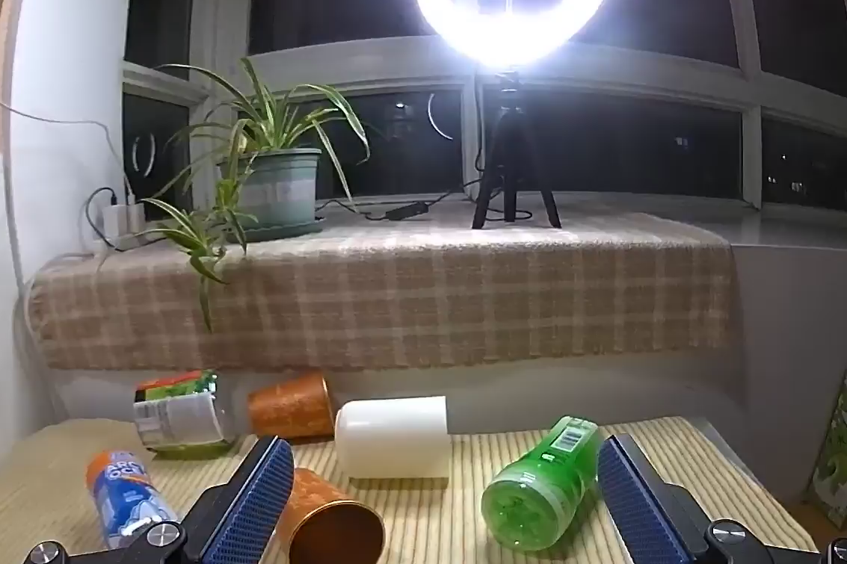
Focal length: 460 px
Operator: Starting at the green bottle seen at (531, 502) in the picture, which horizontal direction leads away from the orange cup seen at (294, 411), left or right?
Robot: Right
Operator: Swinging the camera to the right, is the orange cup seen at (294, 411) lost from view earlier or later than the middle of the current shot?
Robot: Earlier
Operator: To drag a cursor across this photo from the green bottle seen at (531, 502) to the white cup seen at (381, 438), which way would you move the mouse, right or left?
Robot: Left
